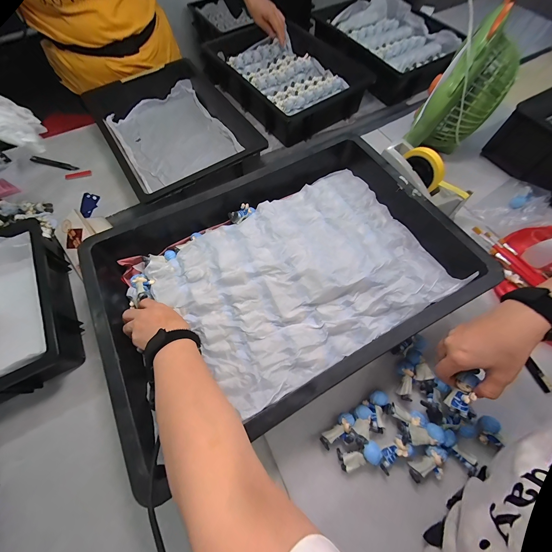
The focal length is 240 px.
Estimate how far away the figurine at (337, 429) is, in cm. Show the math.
Opposite edges: (353, 415), (323, 445)
Physical size ≈ 6.7 cm
Apparent size = √((353 - 323)² + (445 - 415)²) = 42 px
Distance from the camera = focal length · physical size / apparent size = 240 · 6.7 / 42 = 38.3 cm
